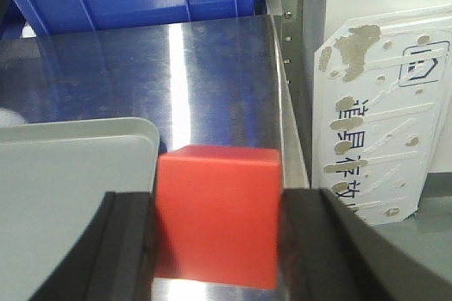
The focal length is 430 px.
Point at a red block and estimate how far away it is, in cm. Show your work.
Pixel: (217, 191)
Edges: (158, 213), (277, 218)
Size in pixels = sqrt((277 - 158)**2 + (218 - 213)**2) = 119 px
Real size ~ 3.1 cm
Depth = focal length * real size / size in pixels = 430 * 3.1 / 119 = 11.2 cm
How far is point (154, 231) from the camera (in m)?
0.108
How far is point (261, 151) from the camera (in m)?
0.121
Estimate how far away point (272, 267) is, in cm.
10.9
